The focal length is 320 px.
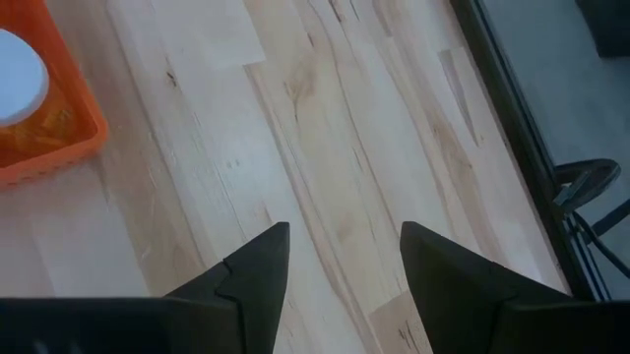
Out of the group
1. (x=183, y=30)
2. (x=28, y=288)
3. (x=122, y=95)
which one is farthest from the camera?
(x=183, y=30)

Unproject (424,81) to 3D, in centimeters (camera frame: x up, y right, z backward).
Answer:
(9.5, 10.6, -31.1)

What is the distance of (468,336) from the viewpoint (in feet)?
0.223

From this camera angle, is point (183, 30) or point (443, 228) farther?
point (443, 228)

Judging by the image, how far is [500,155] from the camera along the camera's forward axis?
332 mm

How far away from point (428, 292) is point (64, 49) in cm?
19.0

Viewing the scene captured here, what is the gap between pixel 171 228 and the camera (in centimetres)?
20.7

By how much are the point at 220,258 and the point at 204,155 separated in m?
0.071

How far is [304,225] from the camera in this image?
0.241 metres

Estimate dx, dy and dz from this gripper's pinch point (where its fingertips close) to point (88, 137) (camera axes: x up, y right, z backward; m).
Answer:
(0.039, -0.122, -0.045)

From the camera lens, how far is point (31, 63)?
13.7 cm

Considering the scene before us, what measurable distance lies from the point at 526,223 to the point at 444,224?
4.26 inches

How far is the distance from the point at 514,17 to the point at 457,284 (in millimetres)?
2172

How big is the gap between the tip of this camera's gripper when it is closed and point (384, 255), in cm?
16.4

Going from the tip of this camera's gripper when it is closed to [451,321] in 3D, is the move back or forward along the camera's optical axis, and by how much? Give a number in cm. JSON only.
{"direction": "back", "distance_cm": 3.5}

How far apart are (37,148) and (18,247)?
0.228 ft

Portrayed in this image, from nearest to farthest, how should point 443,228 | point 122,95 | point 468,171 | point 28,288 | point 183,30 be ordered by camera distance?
point 28,288
point 122,95
point 183,30
point 443,228
point 468,171

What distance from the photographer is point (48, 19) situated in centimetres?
15.2

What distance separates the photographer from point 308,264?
9.31 inches

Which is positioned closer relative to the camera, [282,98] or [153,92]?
[153,92]

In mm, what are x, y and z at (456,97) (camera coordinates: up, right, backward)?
(82, 142, -323)

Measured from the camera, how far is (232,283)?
63mm

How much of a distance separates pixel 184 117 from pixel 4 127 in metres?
0.095

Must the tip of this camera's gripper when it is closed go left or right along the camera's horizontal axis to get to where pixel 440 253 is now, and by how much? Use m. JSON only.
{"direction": "right", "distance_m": 0.020}

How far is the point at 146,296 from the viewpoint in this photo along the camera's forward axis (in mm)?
195

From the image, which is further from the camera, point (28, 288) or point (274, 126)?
point (274, 126)

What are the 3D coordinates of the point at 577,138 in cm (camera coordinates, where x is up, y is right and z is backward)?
(22.4, 144.5, -174.8)
